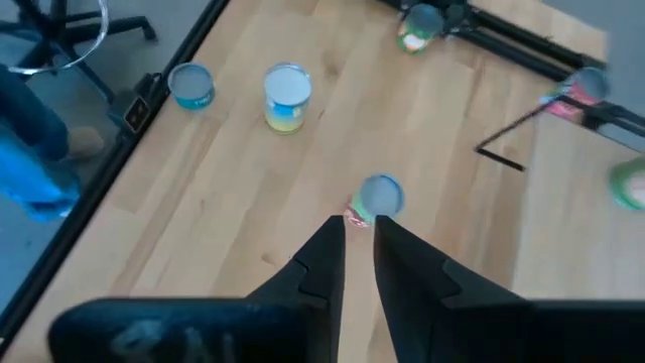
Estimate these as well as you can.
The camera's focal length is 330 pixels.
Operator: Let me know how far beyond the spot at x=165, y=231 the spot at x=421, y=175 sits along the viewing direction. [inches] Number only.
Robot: 3.7
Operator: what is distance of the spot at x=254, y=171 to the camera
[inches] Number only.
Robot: 19.8
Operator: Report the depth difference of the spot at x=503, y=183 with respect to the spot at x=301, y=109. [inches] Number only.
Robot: 3.9
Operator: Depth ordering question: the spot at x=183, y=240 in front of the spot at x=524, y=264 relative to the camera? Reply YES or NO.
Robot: NO
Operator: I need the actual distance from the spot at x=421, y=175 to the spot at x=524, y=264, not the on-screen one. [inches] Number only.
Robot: 8.5
